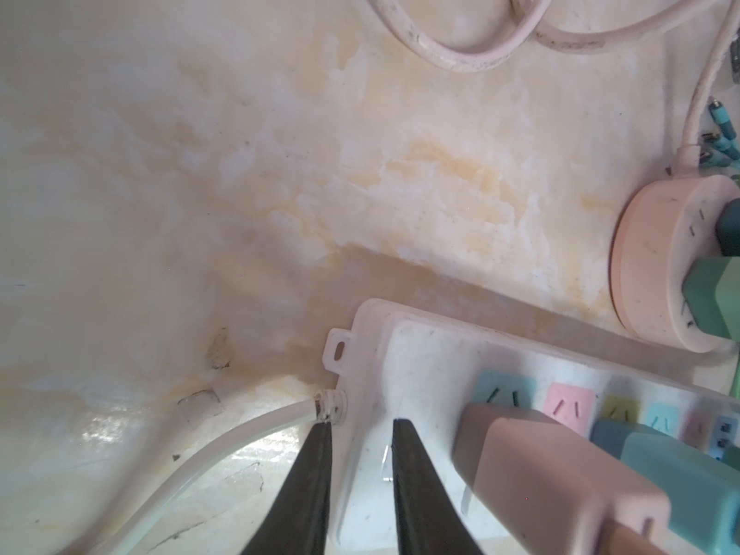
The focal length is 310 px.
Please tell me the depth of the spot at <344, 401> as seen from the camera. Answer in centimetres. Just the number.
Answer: 11.3
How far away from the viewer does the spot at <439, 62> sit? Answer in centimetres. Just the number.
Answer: 12.6
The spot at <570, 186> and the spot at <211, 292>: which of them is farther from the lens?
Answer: spot at <570, 186>
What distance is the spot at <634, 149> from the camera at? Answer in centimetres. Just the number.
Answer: 19.9
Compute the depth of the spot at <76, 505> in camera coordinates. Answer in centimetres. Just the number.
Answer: 9.9
